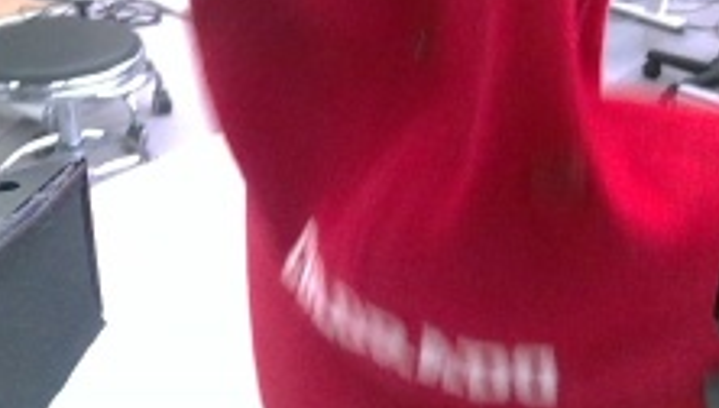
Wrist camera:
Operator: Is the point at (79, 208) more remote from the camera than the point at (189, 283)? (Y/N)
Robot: N
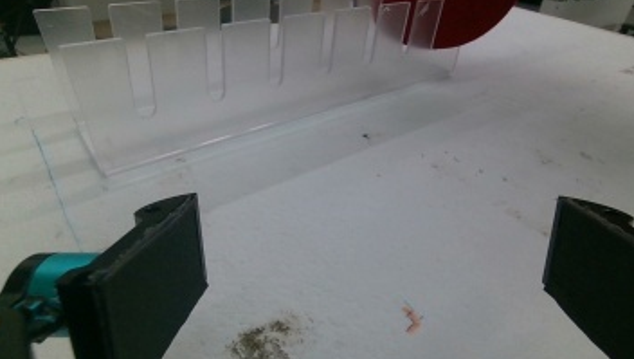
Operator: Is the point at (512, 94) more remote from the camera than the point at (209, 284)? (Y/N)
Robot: Y
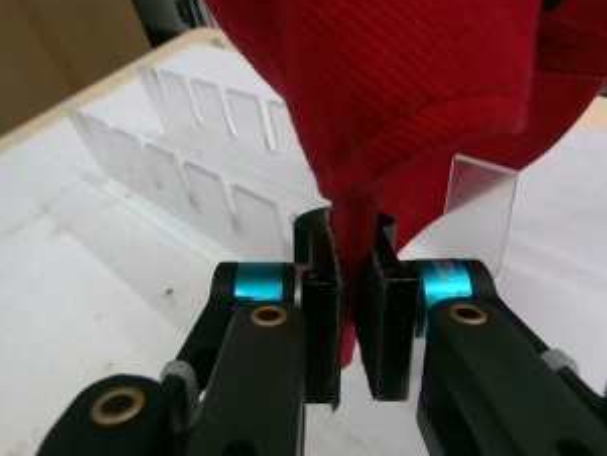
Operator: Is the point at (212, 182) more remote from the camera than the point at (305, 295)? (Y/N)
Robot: Y
